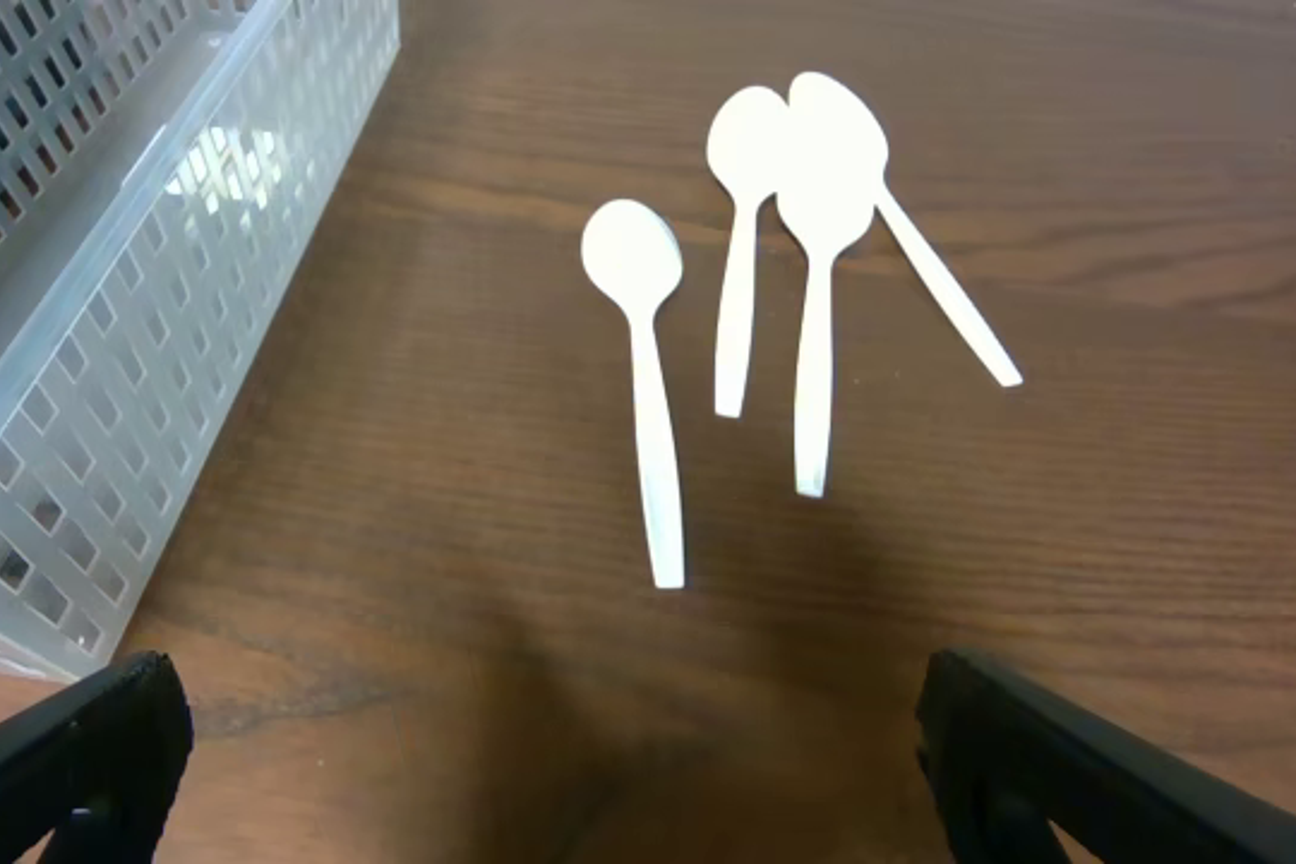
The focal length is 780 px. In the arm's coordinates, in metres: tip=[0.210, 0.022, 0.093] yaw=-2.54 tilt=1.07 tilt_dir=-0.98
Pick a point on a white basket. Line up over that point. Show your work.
White basket: pixel (61, 159)
Going straight down, the gripper lands at: (533, 855)
Gap right in the picture ≈ -0.190 m
Gap up in the picture ≈ 0.241 m
Picture right, in the arm's axes = (cos(yaw), sin(yaw)) = (cos(-2.54), sin(-2.54)) = (-0.824, -0.566)
Picture up, in the arm's axes = (-sin(yaw), cos(yaw)) = (0.566, -0.824)
Move = gap right × picture right + gap up × picture up = -0.190 × (-0.824, -0.566) + 0.241 × (0.566, -0.824) = (0.293, -0.091) m
Target = tip + move = (0.210, 0.022) + (0.293, -0.091) = (0.503, -0.069) m
Length of the move = √(0.293² + (-0.091)²) = 0.307 m
Lined up already (within 0.02 m)? 0.307 ≥ 0.02, so no
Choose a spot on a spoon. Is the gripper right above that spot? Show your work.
Spoon: pixel (632, 260)
Going straight down, the gripper lands at: (533, 855)
Gap right in the picture ≈ 0.036 m
Gap up in the picture ≈ 0.201 m
Picture right, in the arm's axes = (cos(yaw), sin(yaw)) = (cos(-2.54), sin(-2.54)) = (-0.824, -0.566)
Picture up, in the arm's axes = (-sin(yaw), cos(yaw)) = (0.566, -0.824)
Move = gap right × picture right + gap up × picture up = 0.036 × (-0.824, -0.566) + 0.201 × (0.566, -0.824) = (0.084, -0.186) m
Target = tip + move = (0.210, 0.022) + (0.084, -0.186) = (0.294, -0.164) m
Length of the move = √(0.084² + (-0.186)²) = 0.204 m
Lined up (within 0.02 m)? 0.204 ≥ 0.02, so no
